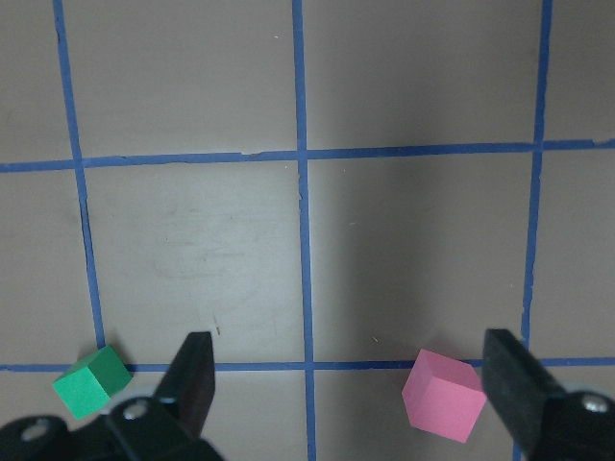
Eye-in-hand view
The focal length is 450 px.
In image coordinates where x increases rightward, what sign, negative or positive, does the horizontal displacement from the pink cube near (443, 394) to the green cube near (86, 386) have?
Negative.
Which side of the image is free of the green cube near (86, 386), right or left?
Right.
